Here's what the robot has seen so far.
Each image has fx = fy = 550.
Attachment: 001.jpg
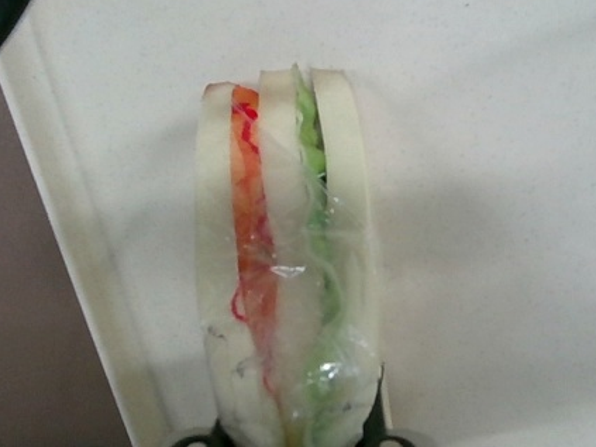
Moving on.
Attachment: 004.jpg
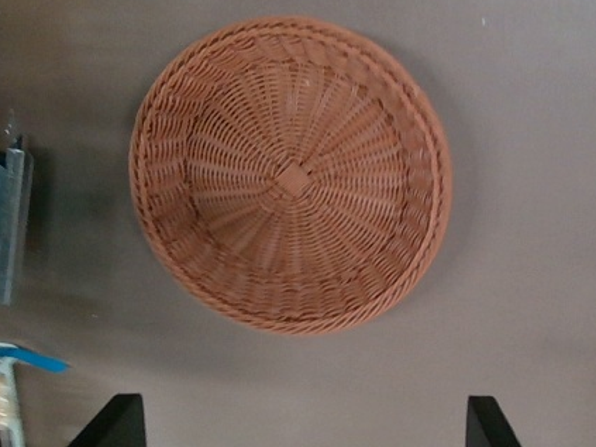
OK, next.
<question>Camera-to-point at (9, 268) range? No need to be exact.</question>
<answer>Around 0.54 m</answer>
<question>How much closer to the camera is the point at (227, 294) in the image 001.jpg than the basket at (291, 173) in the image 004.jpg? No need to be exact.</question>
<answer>0.40 m</answer>
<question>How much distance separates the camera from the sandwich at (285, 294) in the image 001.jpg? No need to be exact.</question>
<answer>Around 0.13 m</answer>
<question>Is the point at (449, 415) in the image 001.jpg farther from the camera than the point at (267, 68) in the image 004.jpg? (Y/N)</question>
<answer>N</answer>
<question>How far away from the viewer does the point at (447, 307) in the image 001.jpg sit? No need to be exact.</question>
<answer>Around 0.19 m</answer>
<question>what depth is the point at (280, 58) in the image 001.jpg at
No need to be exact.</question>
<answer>Around 0.18 m</answer>
